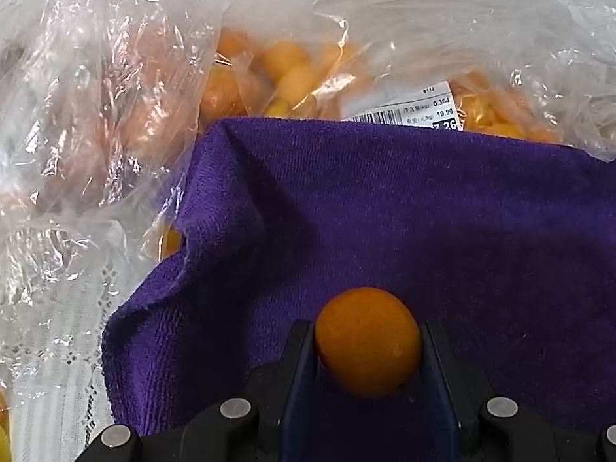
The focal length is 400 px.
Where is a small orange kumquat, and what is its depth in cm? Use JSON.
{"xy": [367, 351], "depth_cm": 10.4}
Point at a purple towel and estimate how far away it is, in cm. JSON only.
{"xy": [439, 221], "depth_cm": 18.3}
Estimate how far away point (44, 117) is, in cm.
13.2
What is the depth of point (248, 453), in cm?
6.9
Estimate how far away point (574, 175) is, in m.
0.188
